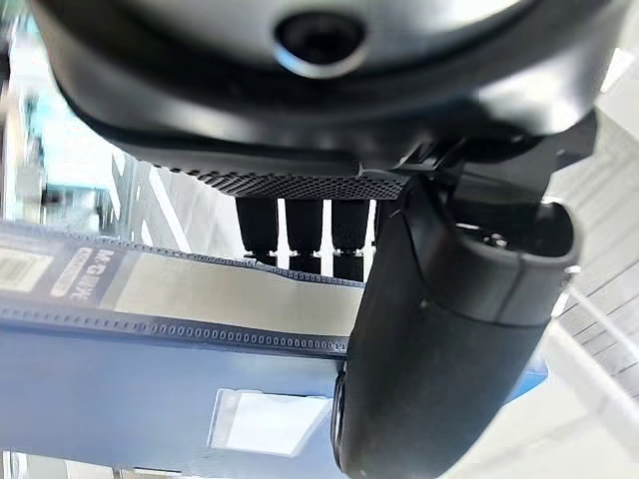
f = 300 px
> Looking at this photo, is point x=444, y=337 or point x=389, y=192 farther from where the picture was taken?
Point x=389, y=192.
> Depth of point x=537, y=217 from the viewer (centimeters)?
6.2cm.
> How far from the camera would you say point x=383, y=374 is (centimeters)?
7.4cm.
> Tell me how far it is between point x=85, y=423 and point x=444, y=337. (in centimeters)
14.7cm.
